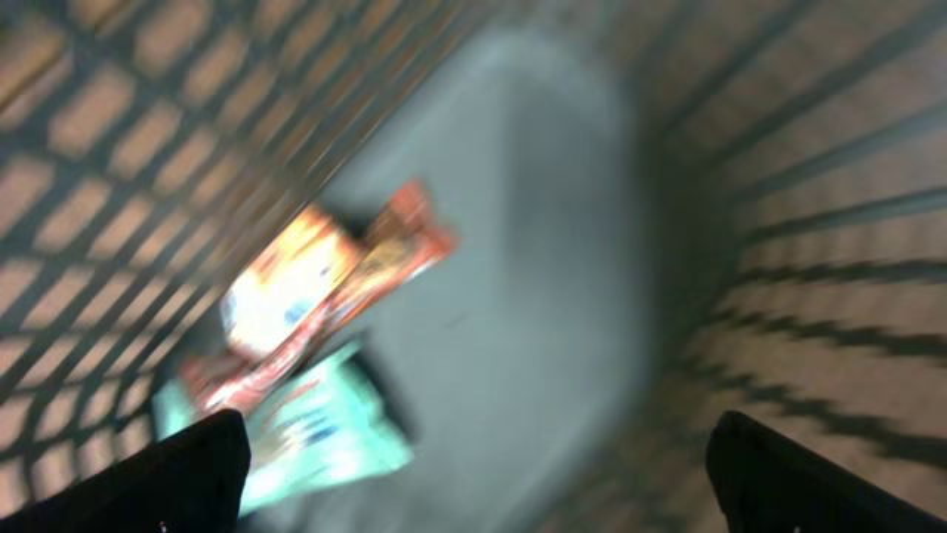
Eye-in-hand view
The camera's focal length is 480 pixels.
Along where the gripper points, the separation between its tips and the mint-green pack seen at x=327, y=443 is 0.146 meters.
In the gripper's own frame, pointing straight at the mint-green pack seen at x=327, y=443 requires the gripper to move down.
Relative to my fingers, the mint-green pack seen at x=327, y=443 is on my left.
